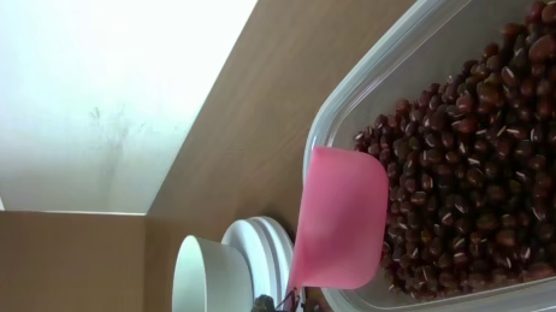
In this picture, how far from the camera is the pink scoop, in mm?
Answer: 109
From the image, estimate how long the pink scoop really is. [mm]
Answer: 40
Could you tell me the width of the pink scoop, in mm?
Answer: 25
